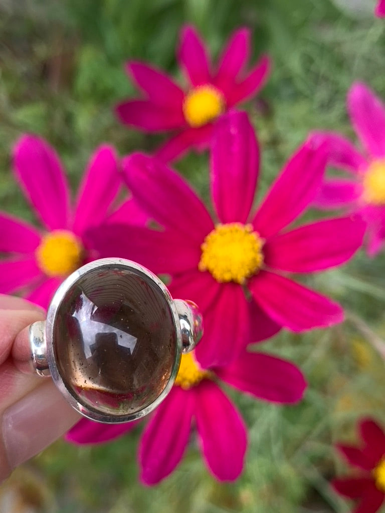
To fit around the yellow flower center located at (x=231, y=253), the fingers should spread 15 millimeters.
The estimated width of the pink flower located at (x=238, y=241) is 65 millimeters.
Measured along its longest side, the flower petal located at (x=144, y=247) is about 28 millimeters.
